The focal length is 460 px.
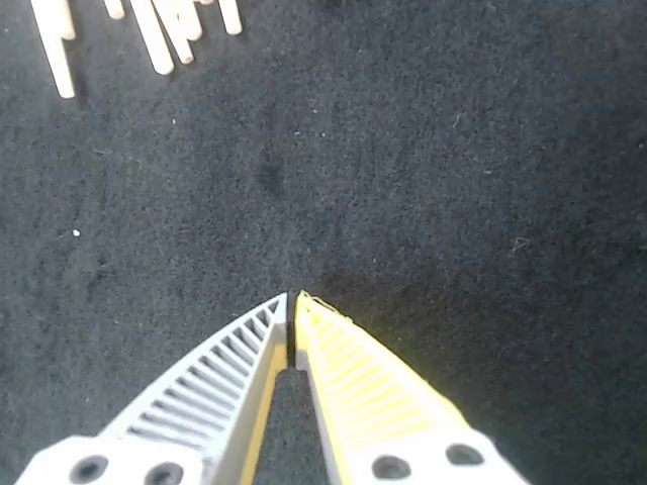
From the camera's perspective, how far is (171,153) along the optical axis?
0.524ft

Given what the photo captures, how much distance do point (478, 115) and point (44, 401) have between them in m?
0.18

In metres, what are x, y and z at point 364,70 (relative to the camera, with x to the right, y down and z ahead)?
(0.017, -0.055, 0.153)

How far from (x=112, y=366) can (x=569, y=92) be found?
0.17 m

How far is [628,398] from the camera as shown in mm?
139

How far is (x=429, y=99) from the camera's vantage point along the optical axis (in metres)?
0.15

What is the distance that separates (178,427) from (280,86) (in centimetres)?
11.3

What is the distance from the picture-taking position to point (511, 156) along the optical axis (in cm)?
14.6

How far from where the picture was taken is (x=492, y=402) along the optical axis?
0.473ft

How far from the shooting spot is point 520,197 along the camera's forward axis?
0.14 m

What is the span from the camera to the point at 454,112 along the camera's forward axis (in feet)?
0.49

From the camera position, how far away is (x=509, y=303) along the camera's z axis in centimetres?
14.5

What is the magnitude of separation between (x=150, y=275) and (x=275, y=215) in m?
0.05

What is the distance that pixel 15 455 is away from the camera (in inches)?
6.36

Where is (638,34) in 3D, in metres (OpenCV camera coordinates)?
(0.101, -0.063, 0.141)

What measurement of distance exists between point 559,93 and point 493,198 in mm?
38

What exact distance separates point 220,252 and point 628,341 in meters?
0.13

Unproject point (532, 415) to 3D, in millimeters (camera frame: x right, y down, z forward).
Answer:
(68, 56, 143)
